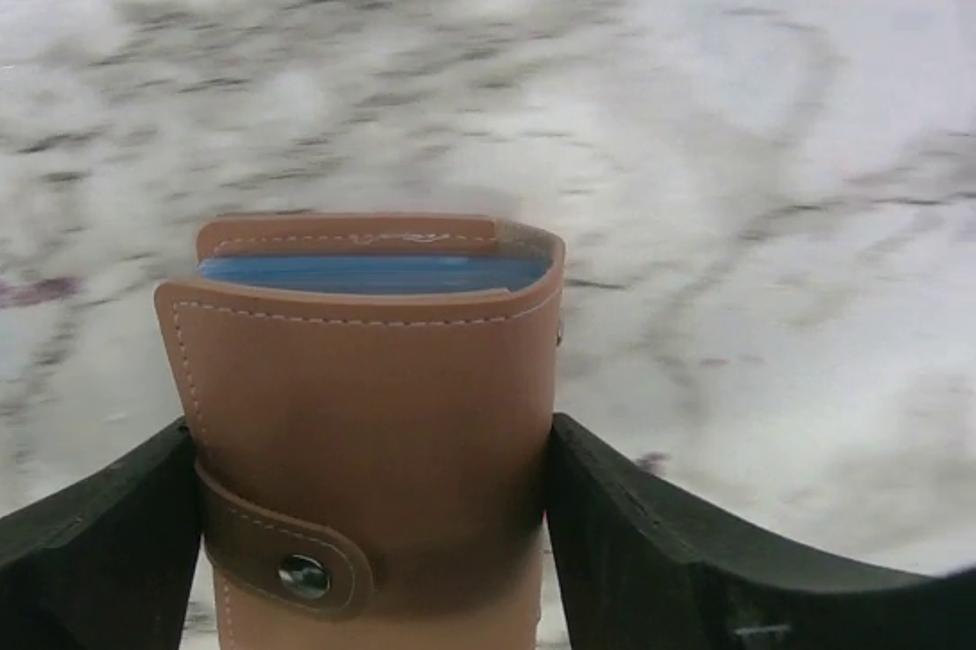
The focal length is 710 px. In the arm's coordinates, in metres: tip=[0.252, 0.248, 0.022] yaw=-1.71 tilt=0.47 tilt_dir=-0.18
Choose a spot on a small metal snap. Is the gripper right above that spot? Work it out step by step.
Small metal snap: at (305, 579)
Going straight down, the gripper lands at: (381, 433)
Gap right in the image ≈ -0.013 m
Gap up in the image ≈ -0.013 m
Image right, in the arm's axes = (cos(yaw), sin(yaw)) = (cos(-1.71), sin(-1.71)) = (-0.139, -0.990)
Image up, in the arm's axes = (-sin(yaw), cos(yaw)) = (0.990, -0.139)
Move = gap right · image right + gap up · image up = -0.013 · (-0.139, -0.990) + (-0.013) · (0.990, -0.139) = (-0.011, 0.015) m
Goal = tip + move = (0.252, 0.248) + (-0.011, 0.015) = (0.241, 0.263) m
Length of the move = √((-0.011)² + 0.015²) = 0.019 m
Lined up (within 0.02 m)? 0.019 < 0.02, so yes
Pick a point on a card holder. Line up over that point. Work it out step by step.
Card holder: at (369, 425)
Going straight down, the gripper lands at: (381, 433)
Gap right in the image ≈ -0.001 m
Gap up in the image ≈ 0.019 m
Image right, in the arm's axes = (cos(yaw), sin(yaw)) = (cos(-1.71), sin(-1.71)) = (-0.139, -0.990)
Image up, in the arm's axes = (-sin(yaw), cos(yaw)) = (0.990, -0.139)
Move = gap right · image right + gap up · image up = -0.001 · (-0.139, -0.990) + 0.019 · (0.990, -0.139) = (0.019, -0.002) m
Goal = tip + move = (0.252, 0.248) + (0.019, -0.002) = (0.271, 0.246) m
Length of the move = √(0.019² + (-0.002)²) = 0.019 m
Already lined up (within 0.02 m)? 0.019 < 0.02, so yes
